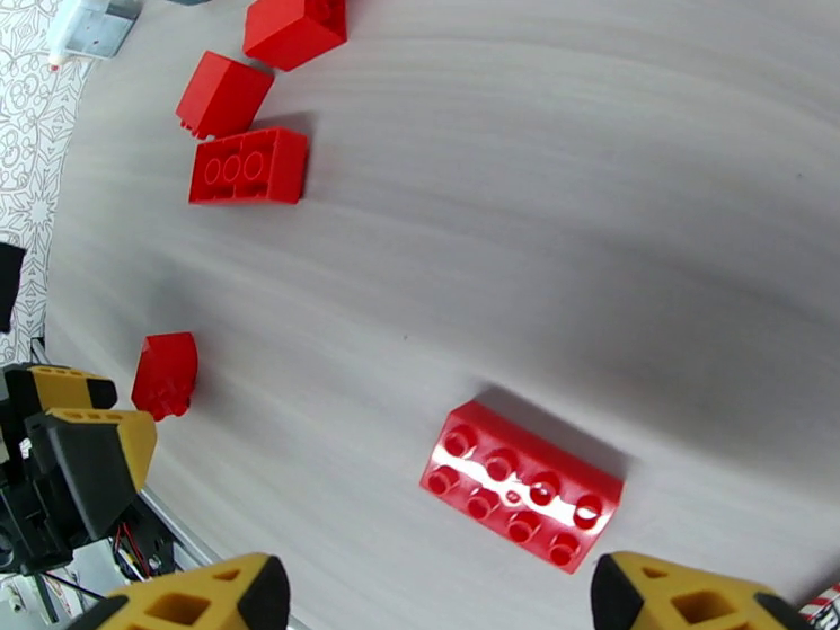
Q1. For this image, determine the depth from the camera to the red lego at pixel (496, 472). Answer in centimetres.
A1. About 14.7 cm from the camera.

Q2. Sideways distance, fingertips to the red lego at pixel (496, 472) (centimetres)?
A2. For the red lego at pixel (496, 472): 1.3 cm right.

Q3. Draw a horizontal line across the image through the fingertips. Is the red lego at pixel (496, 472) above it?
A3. Yes.

